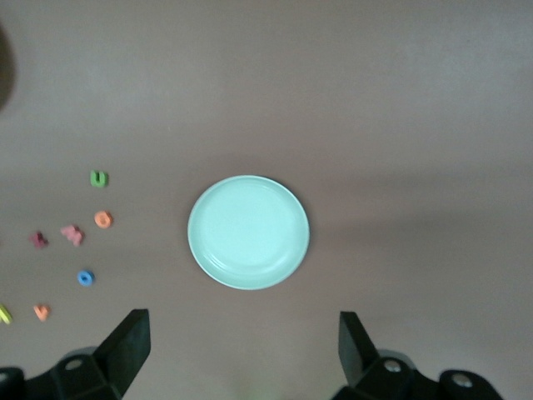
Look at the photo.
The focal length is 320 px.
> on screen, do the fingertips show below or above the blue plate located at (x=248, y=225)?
below
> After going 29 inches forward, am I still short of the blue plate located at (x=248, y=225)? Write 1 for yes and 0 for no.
0
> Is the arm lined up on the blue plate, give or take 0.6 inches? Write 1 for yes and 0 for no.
0
